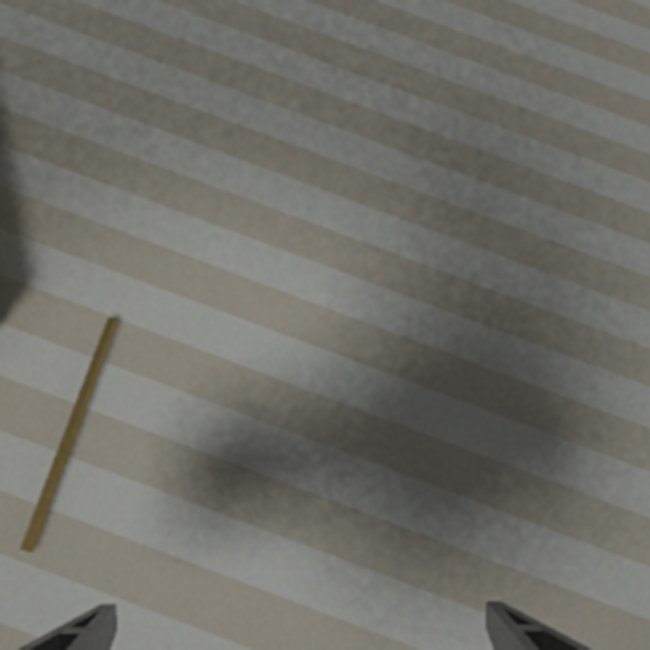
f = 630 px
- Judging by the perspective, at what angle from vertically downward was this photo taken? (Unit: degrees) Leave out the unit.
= 25
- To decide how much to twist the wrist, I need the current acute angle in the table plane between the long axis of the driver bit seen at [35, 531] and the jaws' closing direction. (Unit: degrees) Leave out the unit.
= 78
